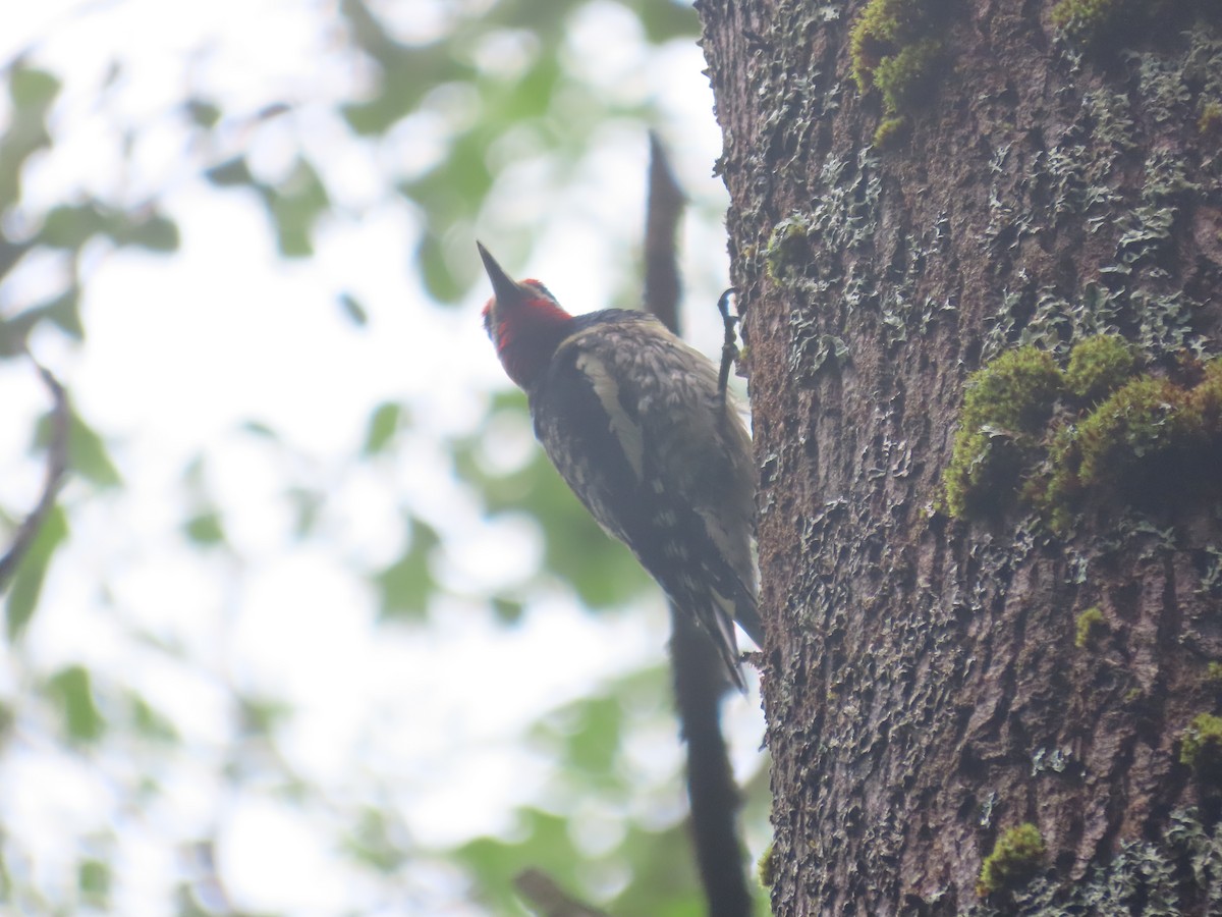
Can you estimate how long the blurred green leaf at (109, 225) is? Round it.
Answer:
8 cm
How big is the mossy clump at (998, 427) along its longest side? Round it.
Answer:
6 cm
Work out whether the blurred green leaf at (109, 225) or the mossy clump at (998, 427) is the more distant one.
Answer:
the blurred green leaf
